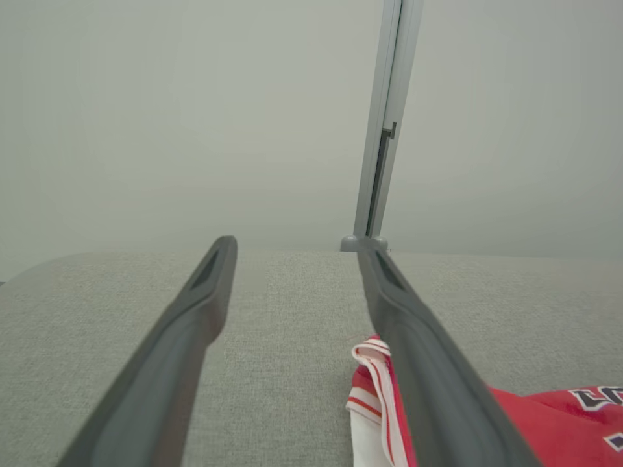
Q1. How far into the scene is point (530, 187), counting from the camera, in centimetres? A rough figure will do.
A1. Depth: 71cm.

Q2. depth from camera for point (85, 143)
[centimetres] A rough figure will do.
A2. 66cm from the camera.

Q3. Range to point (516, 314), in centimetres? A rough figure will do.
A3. 32cm, roughly.

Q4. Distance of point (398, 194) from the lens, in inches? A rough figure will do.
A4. Roughly 28in from the viewpoint.

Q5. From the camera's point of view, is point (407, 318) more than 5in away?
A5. No

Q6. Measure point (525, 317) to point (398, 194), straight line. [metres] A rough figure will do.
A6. approx 0.44m

